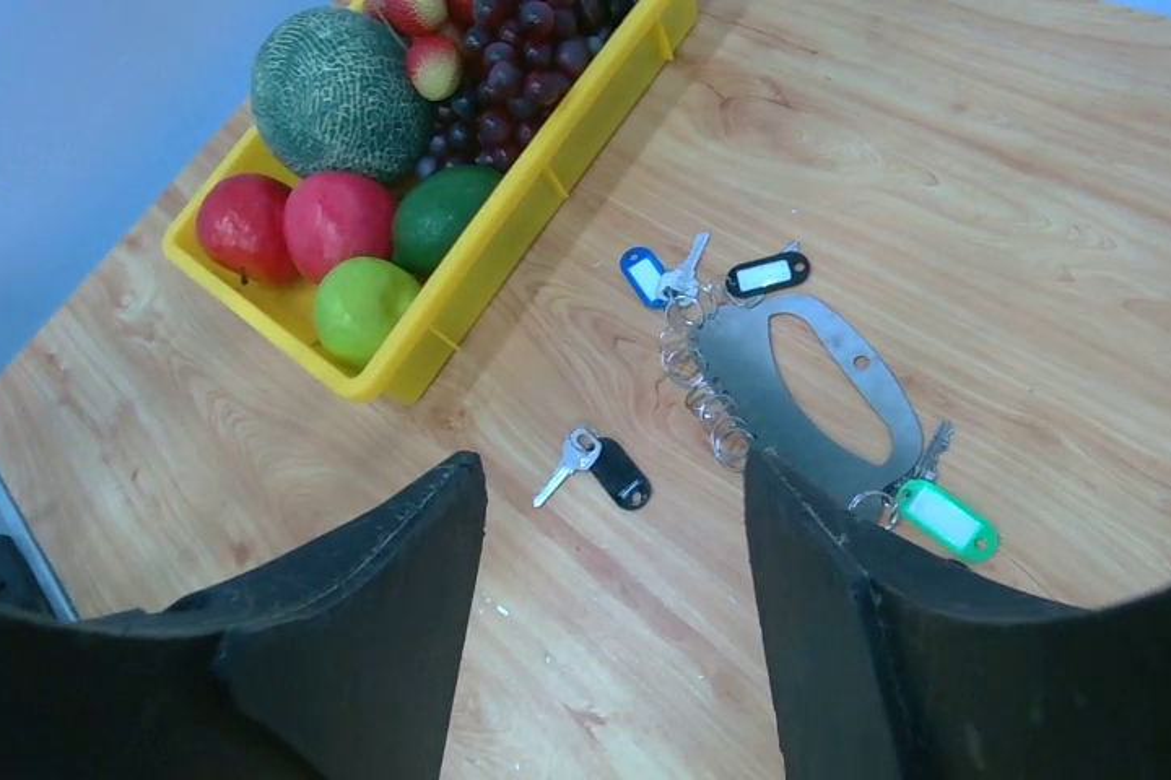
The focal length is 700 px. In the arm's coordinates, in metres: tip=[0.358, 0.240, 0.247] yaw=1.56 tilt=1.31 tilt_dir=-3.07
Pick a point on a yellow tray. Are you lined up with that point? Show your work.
Yellow tray: pixel (448, 307)
Spot straight below the gripper: (740, 599)
Offset right in the image ≈ -0.160 m
Offset up in the image ≈ 0.173 m
Image right, in the arm's axes = (cos(yaw), sin(yaw)) = (cos(1.56), sin(1.56)) = (0.011, 1.000)
Image up, in the arm's axes = (-sin(yaw), cos(yaw)) = (-1.000, 0.011)
Move = offset right × image right + offset up × image up = -0.160 × (0.011, 1.000) + 0.173 × (-1.000, 0.011) = (-0.175, -0.158) m
Target = tip + move = (0.358, 0.240) + (-0.175, -0.158) = (0.183, 0.082) m
Distance to move = √((-0.175)² + (-0.158)²) = 0.236 m
Lined up (within 0.02 m)? 0.236 ≥ 0.02, so no
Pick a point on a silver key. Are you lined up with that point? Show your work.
Silver key: pixel (581, 447)
Spot straight below the gripper: (740, 599)
Offset right in the image ≈ -0.085 m
Offset up in the image ≈ 0.088 m
Image right, in the arm's axes = (cos(yaw), sin(yaw)) = (cos(1.56), sin(1.56)) = (0.011, 1.000)
Image up, in the arm's axes = (-sin(yaw), cos(yaw)) = (-1.000, 0.011)
Move = offset right × image right + offset up × image up = -0.085 × (0.011, 1.000) + 0.088 × (-1.000, 0.011) = (-0.089, -0.084) m
Target = tip + move = (0.358, 0.240) + (-0.089, -0.084) = (0.269, 0.156) m
Distance to move = √((-0.089)² + (-0.084)²) = 0.122 m
Lined up (within 0.02 m)? 0.122 ≥ 0.02, so no
